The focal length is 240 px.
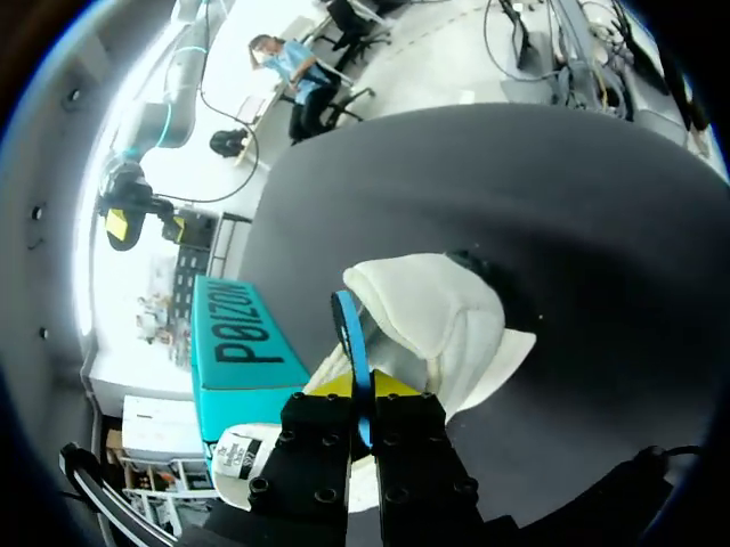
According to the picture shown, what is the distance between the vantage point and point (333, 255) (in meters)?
0.322

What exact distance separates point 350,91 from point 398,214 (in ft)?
8.978

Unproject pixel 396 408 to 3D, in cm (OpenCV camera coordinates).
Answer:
(1.1, 4.8, 7.9)

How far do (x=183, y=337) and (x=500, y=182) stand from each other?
3484mm

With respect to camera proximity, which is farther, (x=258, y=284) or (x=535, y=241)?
(x=258, y=284)

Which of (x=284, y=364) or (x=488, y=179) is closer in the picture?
(x=488, y=179)

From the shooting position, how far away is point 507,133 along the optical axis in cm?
16.1

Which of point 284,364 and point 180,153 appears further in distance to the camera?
point 180,153

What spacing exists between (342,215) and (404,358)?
24.9 cm

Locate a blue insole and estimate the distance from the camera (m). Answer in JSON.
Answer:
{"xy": [351, 343], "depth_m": 0.106}

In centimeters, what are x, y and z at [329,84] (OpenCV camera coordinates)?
(-29.5, -158.4, 147.0)

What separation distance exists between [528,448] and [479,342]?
0.105 metres

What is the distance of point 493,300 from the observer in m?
0.125

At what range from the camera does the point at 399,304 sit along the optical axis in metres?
0.110

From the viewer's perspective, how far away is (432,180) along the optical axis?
0.219 metres

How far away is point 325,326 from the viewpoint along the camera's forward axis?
30.9cm

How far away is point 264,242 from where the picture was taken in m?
0.580

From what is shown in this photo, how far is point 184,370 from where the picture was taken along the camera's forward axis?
2544mm
